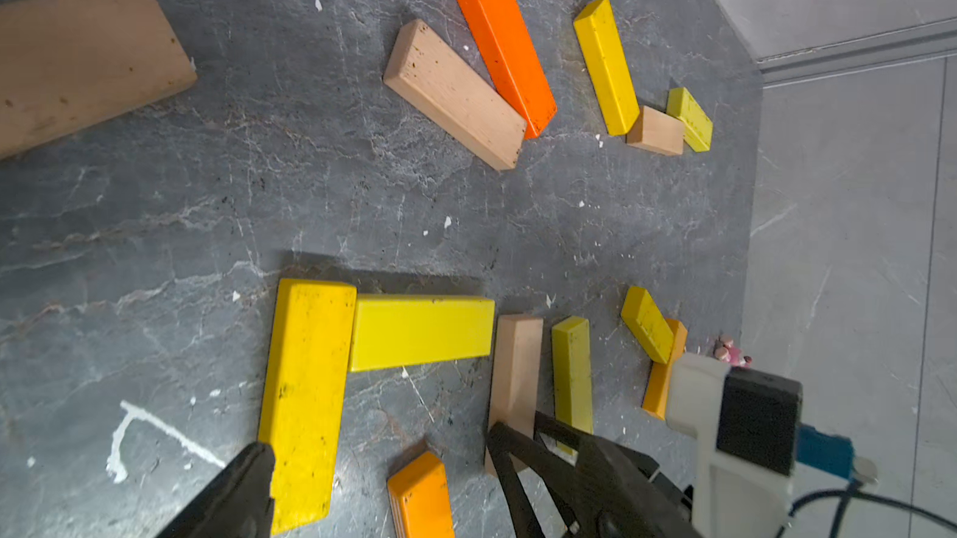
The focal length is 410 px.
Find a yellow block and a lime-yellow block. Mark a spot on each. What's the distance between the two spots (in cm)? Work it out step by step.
Yellow block: pixel (316, 307), depth ≈ 15.9 cm
Lime-yellow block: pixel (596, 30), depth ≈ 28.0 cm
Offset in the image plane ≈ 22.5 cm
Depth offset = 28.0 − 15.9 = 12.1 cm
Total distance = √(offset in the image plane² + depth offset²) = √(22.5² + 12.1²) = 25.5 cm
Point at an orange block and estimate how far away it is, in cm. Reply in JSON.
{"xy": [487, 0], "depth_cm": 21.2}
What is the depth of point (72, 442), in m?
0.126
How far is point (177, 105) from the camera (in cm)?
13.9
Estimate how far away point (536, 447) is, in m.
0.217
